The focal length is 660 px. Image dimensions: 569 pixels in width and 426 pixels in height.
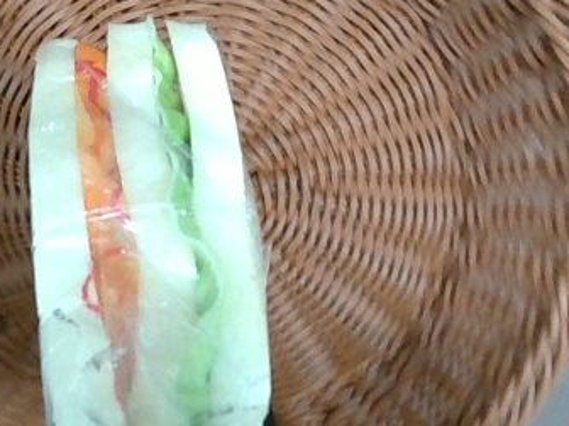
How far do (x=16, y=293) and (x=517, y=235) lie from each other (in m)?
0.208

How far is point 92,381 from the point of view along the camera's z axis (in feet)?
0.393

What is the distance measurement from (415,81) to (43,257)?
184 millimetres

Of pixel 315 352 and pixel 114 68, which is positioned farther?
pixel 315 352

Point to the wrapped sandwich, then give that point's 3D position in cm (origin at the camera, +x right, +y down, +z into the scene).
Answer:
(148, 322), at (-2.7, 2.1, 12.7)

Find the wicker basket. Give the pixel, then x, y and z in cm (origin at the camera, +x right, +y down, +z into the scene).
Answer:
(420, 119), at (5.5, -3.9, 27.4)

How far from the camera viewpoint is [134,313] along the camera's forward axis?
5.00 inches

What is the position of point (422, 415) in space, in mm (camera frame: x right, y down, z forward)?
(55, 82, 274)

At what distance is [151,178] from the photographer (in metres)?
0.143

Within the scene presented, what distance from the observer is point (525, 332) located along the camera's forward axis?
0.258 m

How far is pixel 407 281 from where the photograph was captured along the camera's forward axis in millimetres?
289

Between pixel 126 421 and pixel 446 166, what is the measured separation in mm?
197

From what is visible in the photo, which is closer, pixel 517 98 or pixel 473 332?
pixel 517 98

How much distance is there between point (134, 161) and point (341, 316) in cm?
16.5

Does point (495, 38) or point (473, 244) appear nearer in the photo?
point (495, 38)

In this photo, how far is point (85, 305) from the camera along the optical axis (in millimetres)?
127

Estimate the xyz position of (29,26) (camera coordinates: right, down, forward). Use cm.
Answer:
(-10.3, -7.6, 25.4)

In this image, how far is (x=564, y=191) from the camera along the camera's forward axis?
247mm

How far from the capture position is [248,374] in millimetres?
127
